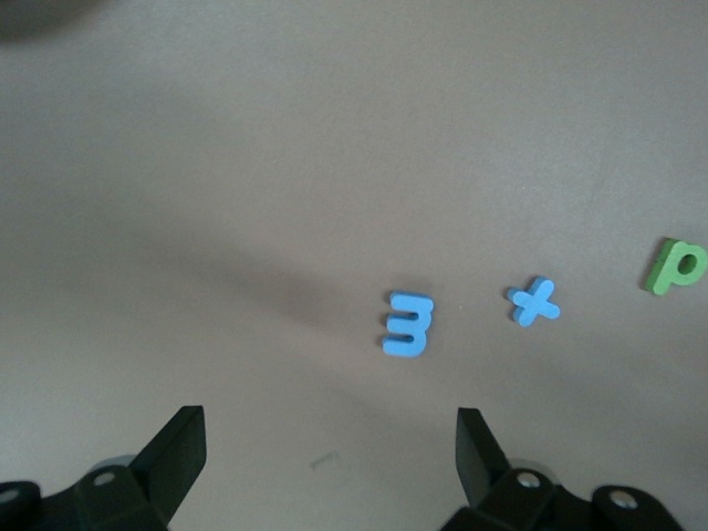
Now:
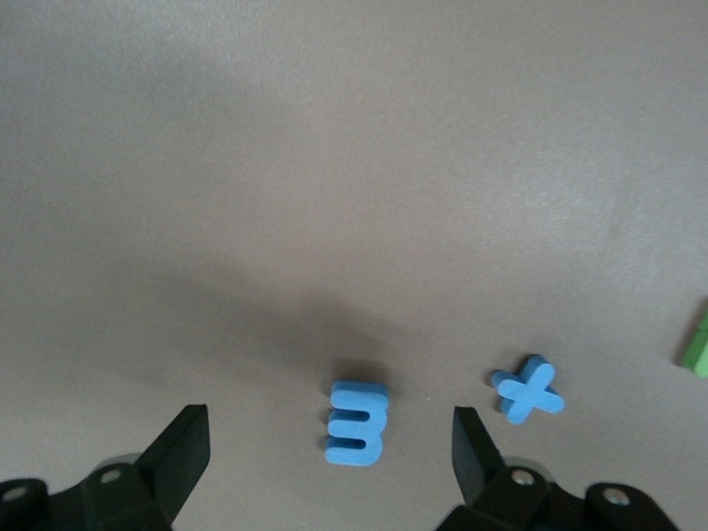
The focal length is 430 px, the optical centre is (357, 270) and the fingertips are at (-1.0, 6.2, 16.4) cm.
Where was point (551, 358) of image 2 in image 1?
[551, 279]
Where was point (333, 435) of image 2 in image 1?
[390, 331]
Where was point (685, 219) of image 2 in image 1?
[649, 178]
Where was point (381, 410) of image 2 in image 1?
[427, 312]
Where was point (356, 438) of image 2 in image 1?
[407, 333]
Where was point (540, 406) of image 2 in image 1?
[543, 313]
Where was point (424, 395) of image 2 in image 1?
[457, 304]
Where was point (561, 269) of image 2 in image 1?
[559, 213]
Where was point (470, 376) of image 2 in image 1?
[492, 291]
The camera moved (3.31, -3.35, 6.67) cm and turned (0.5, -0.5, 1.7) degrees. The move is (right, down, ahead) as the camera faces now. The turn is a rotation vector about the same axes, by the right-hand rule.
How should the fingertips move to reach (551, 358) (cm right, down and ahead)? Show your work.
Match in image 1: (551, 279)
Lens distortion: small
Corrected for the turn = (551, 279) rotated by (-0.5, 0.5, -1.7) degrees = (556, 277)
Parallax in y = 277 - 358 = -81 px
Pixels from centre = 277 - 270 = 7 px
Depth = (focal length × move down - pixels from centre × move ahead) / parallax = (430 × (-3.35) - 7 × 6.67) / (-81) = (-1440.5 - 46.69) / (-81) = -1487.19 / (-81) = 18.4 cm
Right of the camera = (x - centre x) × depth / focal length = (551 - 357) × 18.4 / 430 = 8.3 cm
Down from the camera = (y - centre y) × depth / focal length = (358 - 270) × 18.4 / 430 = 3.8 cm
Offset = (right, down, depth) - fingertips = (8.3, 3.8, 18.4) - (-1.0, 6.2, 16.4) = (9.3, -2.4, 2.0) cm
Between the fingers? no
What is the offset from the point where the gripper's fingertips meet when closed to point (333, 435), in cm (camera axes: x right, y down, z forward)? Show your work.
Match in image 1: (390, 331)
Lens distortion: small
Corrected for the turn = (390, 331) rotated by (-0.5, 0.5, -1.7) degrees = (396, 334)
Parallax in y = 334 - 435 = -101 px
Pixels from centre = 334 - 270 = 64 px
Depth = (focal length × move down - pixels from centre × move ahead) / parallax = (430 × (-3.35) - 64 × 6.67) / (-101) = (-1440.5 - 426.88) / (-101) = -1867.38 / (-101) = 18.5 cm
Right of the camera = (x - centre x) × depth / focal length = (333 - 357) × 18.5 / 430 = -1.0 cm
Down from the camera = (y - centre y) × depth / focal length = (435 - 270) × 18.5 / 430 = 7.1 cm
Offset = (right, down, depth) - fingertips = (-1.0, 7.1, 18.5) - (-1.0, 6.2, 16.4) = (0.0, 0.9, 2.1) cm
Between the fingers? no
